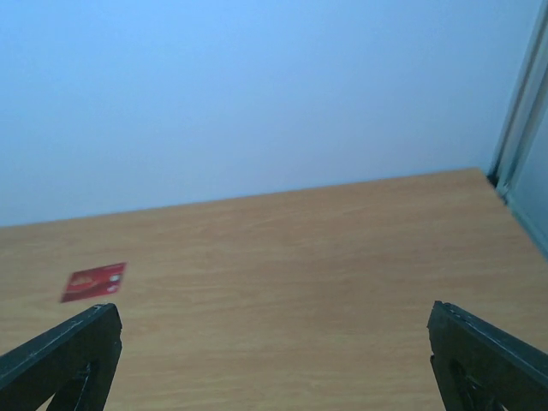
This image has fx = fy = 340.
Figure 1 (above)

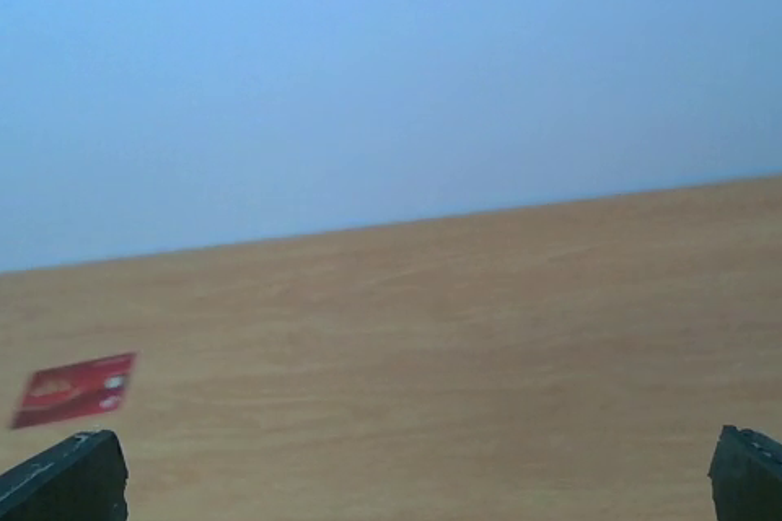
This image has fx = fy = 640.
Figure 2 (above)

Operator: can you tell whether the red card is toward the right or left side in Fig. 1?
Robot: Left.
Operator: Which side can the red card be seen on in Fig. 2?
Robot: Left.
